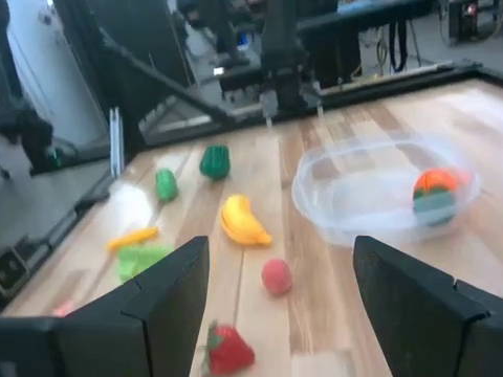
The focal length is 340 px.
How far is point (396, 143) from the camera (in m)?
0.508
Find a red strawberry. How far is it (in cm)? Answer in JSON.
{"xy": [230, 357], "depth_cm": 23.8}
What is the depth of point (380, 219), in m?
0.293
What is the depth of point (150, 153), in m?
0.755
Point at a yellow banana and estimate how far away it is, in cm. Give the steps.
Position in the image: (243, 228)
Endpoints: (227, 233), (255, 217)
Apparent span = sqrt((255 - 227)^2 + (233 - 217)^2) = 32 px
Physical span ≈ 3.6 cm
Distance = focal length * physical span / apparent span = 340 * 3.6 / 32 = 38.2 cm
